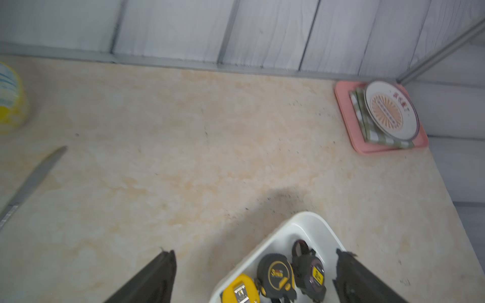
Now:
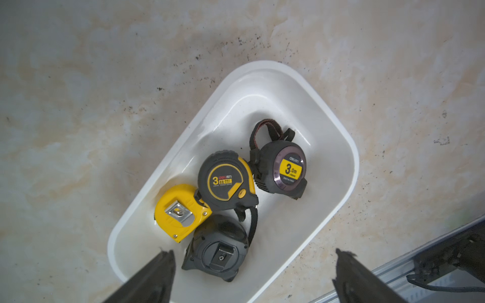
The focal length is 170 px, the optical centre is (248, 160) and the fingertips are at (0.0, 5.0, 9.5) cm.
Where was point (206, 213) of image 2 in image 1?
[257, 300]
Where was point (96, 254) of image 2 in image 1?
out of view
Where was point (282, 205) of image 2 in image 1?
out of view
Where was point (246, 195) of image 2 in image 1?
[290, 289]
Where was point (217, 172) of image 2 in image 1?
[275, 266]
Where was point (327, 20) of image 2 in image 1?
[329, 196]
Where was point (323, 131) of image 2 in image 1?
[333, 255]
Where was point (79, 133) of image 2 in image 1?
[195, 222]
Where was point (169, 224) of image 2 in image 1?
out of view
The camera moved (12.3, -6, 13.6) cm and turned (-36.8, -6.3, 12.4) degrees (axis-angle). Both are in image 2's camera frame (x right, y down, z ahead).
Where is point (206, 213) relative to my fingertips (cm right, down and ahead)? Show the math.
Match in image 1: (257, 300)
Lens distortion: small
Without the rotation = (257, 300) rotated by (36.8, 6.3, -12.4) degrees = (285, 164)
Parallax in x = 285 − 206 = 79 px
Pixels from centre = 285 − 248 = 37 px
Depth = (focal length × move right − pixels from centre × move ahead) / parallax = (170 × 12.3 − 37 × 13.6) / 79 = (2091 − 503.2) / 79 = 1587.8 / 79 = 20.1 cm
Right of the camera ≈ -4.9 cm
Down from the camera ≈ 5.8 cm
From the fingertips = (right, down, depth) − fingertips = (-4.9, 5.8, 20.1) − (0.0, 5.0, 9.5) = (-4.9, 0.8, 10.6) cm
Between the fingers? no
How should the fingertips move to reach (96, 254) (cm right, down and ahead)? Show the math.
Match in image 1: out of view, so can't triangulate
Depth ≈ 21.7 cm
Right of the camera ≈ -19.5 cm
Down from the camera ≈ 11.2 cm
From the fingertips = (right, down, depth) − fingertips = (-19.5, 11.2, 21.7) − (0.0, 5.0, 9.5) = (-19.5, 6.2, 12.2) cm
Between the fingers? no
